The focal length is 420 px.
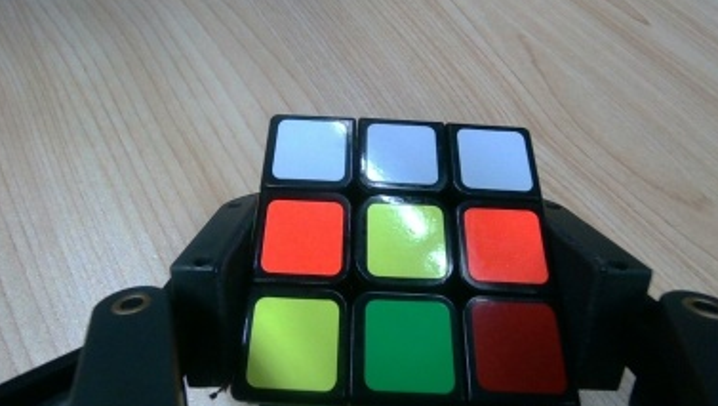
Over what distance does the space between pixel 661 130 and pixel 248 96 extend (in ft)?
0.53

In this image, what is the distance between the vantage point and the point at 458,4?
19.3cm

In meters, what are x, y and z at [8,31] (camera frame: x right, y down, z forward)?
(-0.149, -0.073, 0.171)

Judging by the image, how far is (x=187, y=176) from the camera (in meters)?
0.14

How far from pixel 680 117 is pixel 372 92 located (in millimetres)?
123

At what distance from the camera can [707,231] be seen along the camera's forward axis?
0.474 feet

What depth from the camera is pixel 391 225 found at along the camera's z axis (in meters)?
0.07

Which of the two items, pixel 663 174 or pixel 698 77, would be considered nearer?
pixel 663 174

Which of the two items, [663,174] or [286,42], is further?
[286,42]

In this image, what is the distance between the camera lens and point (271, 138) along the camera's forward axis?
7.7 cm

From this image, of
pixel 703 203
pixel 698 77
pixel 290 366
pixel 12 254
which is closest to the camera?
pixel 290 366

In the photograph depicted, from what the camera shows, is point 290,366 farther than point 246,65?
No

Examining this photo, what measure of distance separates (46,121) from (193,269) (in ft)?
0.45

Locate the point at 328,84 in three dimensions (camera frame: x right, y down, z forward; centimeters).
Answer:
(-1.2, -4.7, 16.6)

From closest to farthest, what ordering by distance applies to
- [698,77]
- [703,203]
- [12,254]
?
[12,254] → [703,203] → [698,77]

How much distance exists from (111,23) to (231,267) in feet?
0.55

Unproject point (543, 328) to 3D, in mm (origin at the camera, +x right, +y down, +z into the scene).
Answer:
(28, 19, 64)

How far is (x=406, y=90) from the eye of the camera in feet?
0.55

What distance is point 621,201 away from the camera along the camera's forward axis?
0.15 m

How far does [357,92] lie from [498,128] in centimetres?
9.3

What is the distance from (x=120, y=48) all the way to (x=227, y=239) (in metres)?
0.15

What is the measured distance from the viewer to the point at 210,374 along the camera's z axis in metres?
0.07

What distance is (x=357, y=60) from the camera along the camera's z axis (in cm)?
17.3
